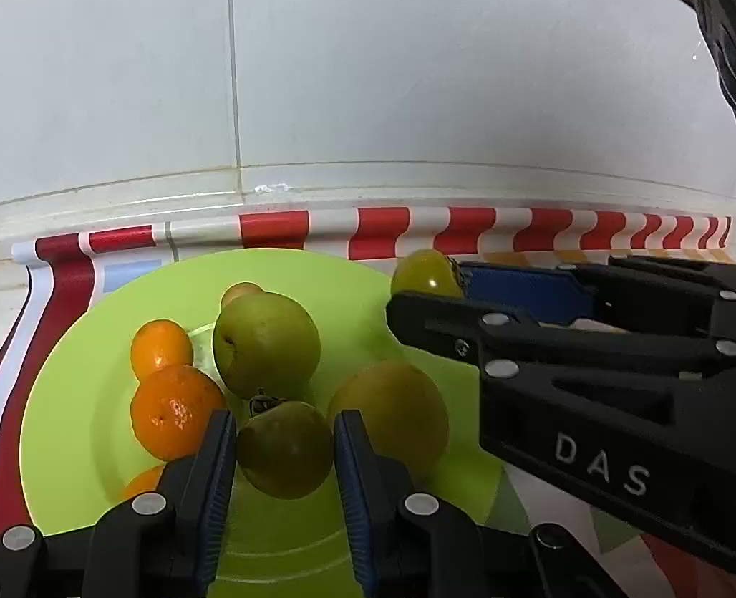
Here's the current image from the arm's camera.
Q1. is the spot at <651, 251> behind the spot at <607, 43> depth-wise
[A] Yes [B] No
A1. A

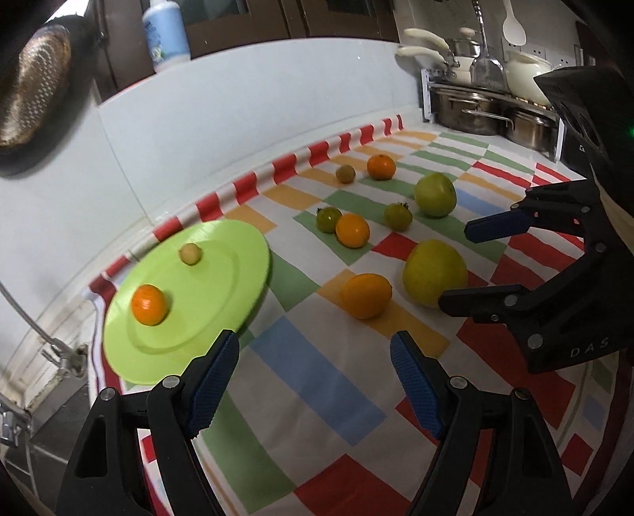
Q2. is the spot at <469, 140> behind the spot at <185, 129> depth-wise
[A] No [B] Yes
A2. B

